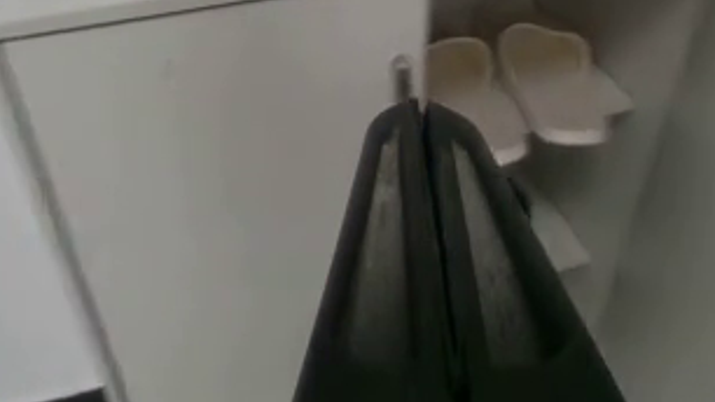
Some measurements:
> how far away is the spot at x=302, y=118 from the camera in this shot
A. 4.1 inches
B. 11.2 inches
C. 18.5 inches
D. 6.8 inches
C.
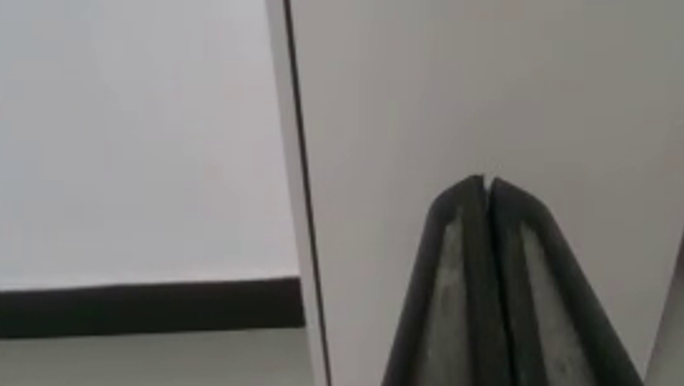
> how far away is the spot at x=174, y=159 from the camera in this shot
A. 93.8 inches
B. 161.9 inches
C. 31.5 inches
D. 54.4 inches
C.
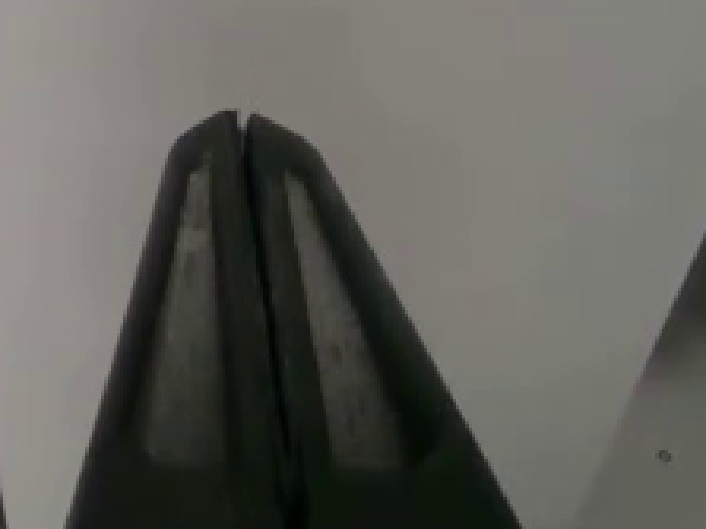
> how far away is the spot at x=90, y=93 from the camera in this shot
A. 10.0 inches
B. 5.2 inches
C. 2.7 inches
A.
